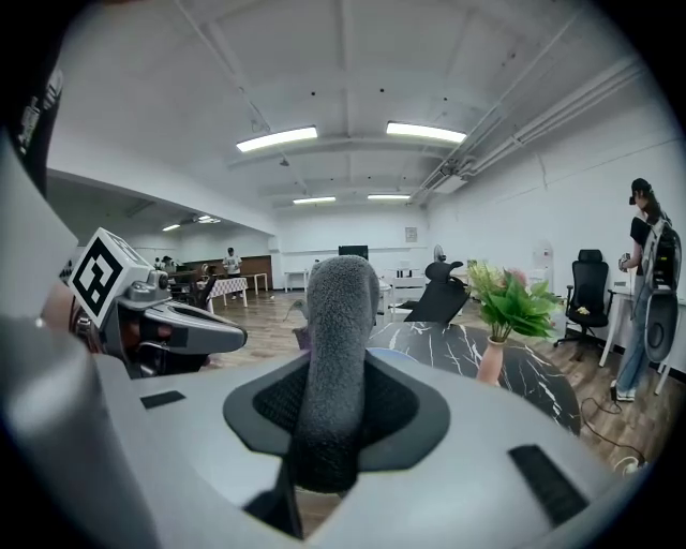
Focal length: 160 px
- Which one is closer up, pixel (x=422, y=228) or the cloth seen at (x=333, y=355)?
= cloth seen at (x=333, y=355)
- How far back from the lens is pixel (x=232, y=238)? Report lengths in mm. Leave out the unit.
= 5145
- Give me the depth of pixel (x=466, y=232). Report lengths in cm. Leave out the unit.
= 329.1
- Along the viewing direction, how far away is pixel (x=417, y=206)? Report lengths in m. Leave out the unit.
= 5.184
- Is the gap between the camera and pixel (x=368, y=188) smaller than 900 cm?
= Yes
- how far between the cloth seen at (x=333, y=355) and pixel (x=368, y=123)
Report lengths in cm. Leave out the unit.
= 366.4
